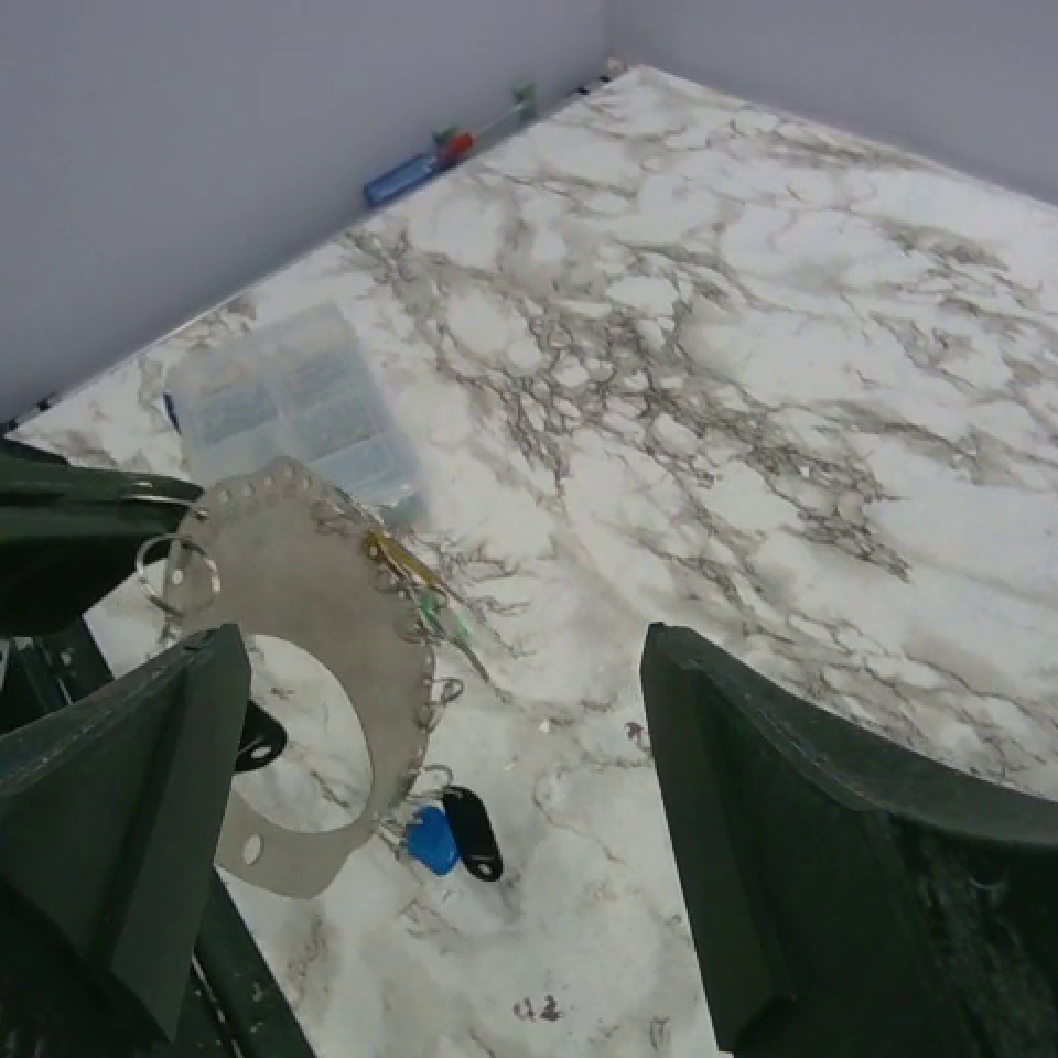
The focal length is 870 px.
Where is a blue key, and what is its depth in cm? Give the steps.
Pixel: (430, 843)
Edge pixels: (412, 817), (457, 862)
Size in pixels = sqrt((457 - 412)^2 + (862 - 817)^2) = 64 px
Physical size ≈ 3.0 cm
Depth = focal length * physical size / size in pixels = 870 * 3.0 / 64 = 40.8 cm
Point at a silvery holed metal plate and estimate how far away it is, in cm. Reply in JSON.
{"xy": [278, 530], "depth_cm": 23.0}
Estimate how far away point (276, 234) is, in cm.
80.0
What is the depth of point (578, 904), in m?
0.396
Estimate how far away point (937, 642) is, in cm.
43.9
